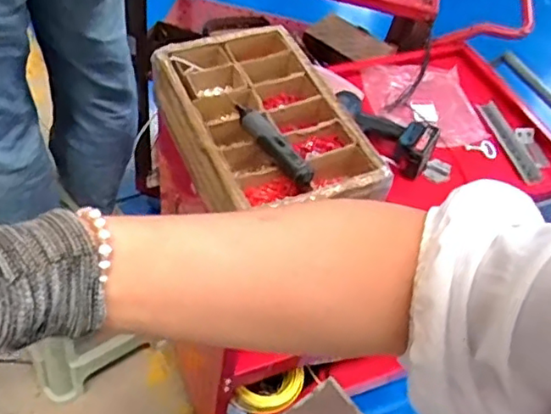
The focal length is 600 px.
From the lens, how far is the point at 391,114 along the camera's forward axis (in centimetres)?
121.9

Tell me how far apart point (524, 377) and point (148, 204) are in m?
1.77

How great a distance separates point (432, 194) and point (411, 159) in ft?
0.27

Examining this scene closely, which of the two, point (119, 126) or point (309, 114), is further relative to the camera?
point (119, 126)

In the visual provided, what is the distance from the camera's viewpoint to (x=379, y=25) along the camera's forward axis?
168.9 centimetres

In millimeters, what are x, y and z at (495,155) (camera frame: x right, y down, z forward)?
(420, -98, 1176)

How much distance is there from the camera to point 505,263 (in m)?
0.28

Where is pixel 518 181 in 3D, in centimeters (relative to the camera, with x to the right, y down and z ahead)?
(46.0, -4.8, 117.1)

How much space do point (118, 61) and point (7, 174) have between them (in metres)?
0.29

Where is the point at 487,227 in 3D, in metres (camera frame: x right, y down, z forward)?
(0.101, 0.010, 0.294)

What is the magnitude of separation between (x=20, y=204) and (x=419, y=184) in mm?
746

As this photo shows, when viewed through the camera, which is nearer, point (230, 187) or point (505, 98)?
point (230, 187)

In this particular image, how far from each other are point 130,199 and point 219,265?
1699mm

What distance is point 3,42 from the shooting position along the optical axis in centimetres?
88.7

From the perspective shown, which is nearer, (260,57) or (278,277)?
(278,277)

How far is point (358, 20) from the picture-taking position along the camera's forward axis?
5.472ft

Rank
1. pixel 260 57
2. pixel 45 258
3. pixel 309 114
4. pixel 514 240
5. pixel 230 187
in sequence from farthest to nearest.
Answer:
pixel 260 57 → pixel 309 114 → pixel 230 187 → pixel 514 240 → pixel 45 258

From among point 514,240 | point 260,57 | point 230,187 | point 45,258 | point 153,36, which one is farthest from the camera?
point 153,36

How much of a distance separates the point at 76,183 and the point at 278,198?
1.982 ft

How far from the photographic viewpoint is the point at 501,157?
1.18 meters

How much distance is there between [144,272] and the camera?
265mm

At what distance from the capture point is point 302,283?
29.6cm

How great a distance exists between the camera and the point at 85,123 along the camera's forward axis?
116.1 cm
